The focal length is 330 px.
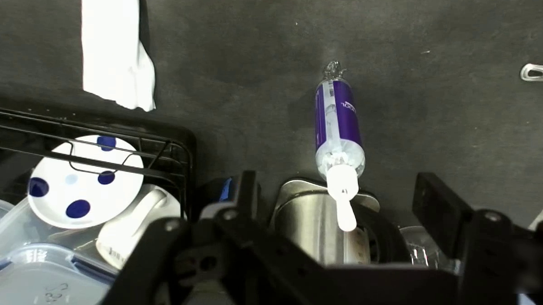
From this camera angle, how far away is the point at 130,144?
0.478 meters

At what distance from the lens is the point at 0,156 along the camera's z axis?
47.3 cm

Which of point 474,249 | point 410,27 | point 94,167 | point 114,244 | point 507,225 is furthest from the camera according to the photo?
point 94,167

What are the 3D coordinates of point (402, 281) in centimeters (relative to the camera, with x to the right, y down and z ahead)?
(3.5, 3.5, 8.9)

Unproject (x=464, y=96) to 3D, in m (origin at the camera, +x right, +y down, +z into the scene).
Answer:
(0.241, -0.070, 0.414)

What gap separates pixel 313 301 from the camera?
0.237 ft

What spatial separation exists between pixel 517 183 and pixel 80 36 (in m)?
0.638

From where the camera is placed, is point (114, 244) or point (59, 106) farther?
point (59, 106)

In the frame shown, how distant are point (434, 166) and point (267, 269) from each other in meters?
0.466

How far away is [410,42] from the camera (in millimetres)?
381

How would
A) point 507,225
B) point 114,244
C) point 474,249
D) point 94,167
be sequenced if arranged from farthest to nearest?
point 94,167 → point 114,244 → point 507,225 → point 474,249

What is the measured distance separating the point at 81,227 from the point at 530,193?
2.062 feet

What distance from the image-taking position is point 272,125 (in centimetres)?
47.7

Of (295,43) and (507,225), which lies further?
(295,43)

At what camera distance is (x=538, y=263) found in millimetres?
110

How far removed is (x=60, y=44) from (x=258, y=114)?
27.2 cm

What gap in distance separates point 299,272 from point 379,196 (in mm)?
485

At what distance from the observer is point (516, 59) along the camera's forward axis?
1.240 feet

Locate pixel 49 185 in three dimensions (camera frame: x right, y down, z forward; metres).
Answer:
(-0.295, 0.044, 0.449)

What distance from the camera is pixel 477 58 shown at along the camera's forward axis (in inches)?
15.09

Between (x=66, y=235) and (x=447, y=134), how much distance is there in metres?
0.533

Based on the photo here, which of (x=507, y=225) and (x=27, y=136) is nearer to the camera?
(x=507, y=225)

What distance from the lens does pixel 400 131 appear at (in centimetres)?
45.6
